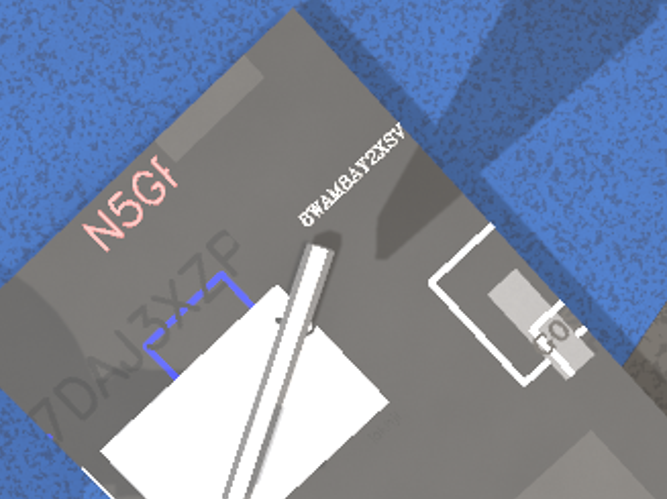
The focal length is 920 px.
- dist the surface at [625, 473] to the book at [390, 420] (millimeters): 66
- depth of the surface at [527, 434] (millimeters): 242
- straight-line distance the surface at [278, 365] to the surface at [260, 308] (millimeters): 16
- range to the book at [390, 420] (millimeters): 242
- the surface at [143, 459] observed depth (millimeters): 243
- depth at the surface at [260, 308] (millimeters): 242
